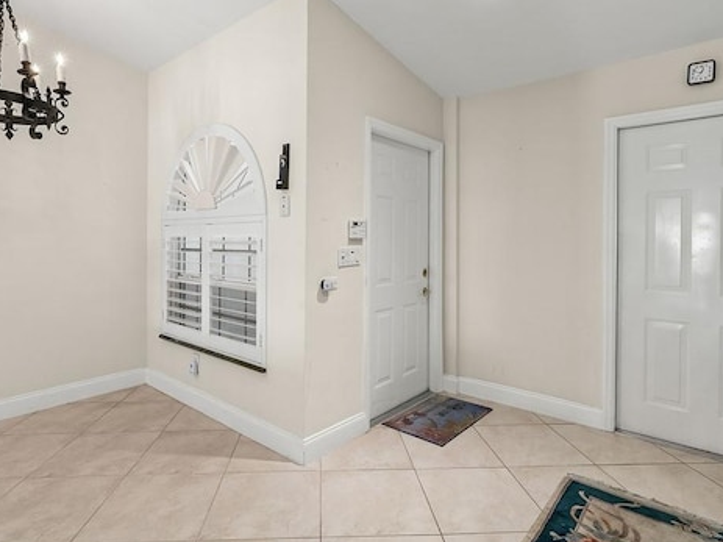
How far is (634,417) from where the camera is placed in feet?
9.83

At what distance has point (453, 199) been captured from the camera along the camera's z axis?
3589mm

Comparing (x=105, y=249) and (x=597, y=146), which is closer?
(x=597, y=146)

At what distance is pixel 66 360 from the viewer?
3.34 m

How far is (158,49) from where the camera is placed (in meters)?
3.26

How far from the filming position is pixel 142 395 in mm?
3545

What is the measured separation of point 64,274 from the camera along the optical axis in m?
3.30

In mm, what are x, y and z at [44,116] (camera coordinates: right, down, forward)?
(-1685, -822, 2083)

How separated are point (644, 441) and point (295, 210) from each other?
2.71m

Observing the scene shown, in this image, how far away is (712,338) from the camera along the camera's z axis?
2.70 m

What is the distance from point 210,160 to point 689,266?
332 centimetres

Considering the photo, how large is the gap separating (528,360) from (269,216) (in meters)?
2.25

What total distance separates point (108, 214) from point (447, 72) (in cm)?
307

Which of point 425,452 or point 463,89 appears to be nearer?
point 425,452

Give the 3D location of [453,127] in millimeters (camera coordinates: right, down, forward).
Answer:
(777, -1235, 3543)

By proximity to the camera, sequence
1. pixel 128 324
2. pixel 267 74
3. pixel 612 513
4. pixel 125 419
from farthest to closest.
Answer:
pixel 128 324 → pixel 125 419 → pixel 267 74 → pixel 612 513

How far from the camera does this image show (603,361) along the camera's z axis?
303 centimetres

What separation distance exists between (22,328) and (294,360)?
88.7 inches

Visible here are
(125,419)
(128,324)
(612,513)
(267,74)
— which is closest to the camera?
(612,513)

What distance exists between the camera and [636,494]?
2323 mm

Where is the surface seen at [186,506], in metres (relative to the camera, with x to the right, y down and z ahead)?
(-0.88, 1.17, 2.12)

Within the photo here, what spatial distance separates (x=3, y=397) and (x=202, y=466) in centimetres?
181

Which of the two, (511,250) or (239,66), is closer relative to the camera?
(239,66)
